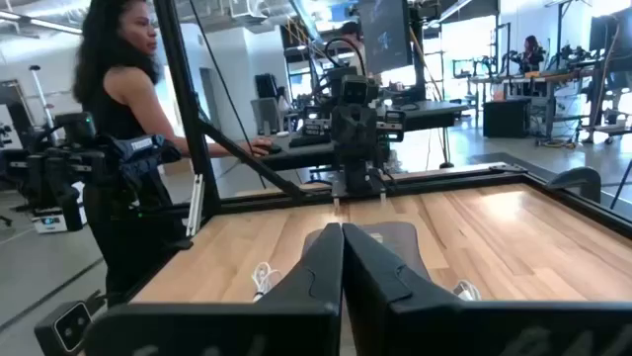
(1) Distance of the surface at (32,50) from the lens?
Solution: 4183 millimetres
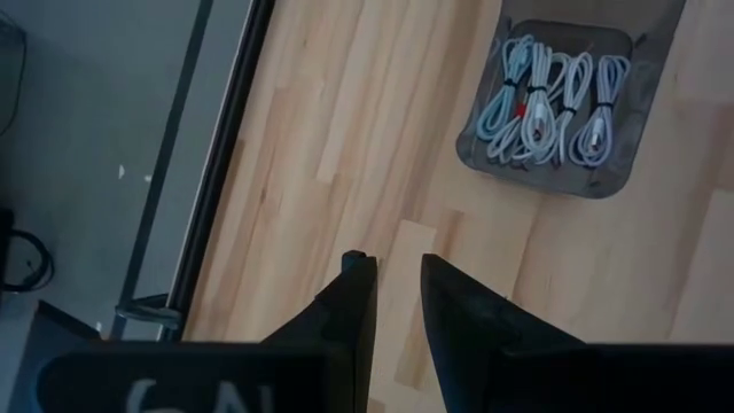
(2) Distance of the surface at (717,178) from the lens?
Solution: 346 millimetres
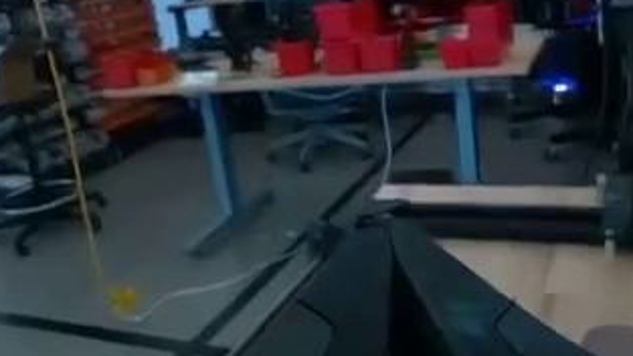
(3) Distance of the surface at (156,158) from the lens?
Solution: 5078 millimetres
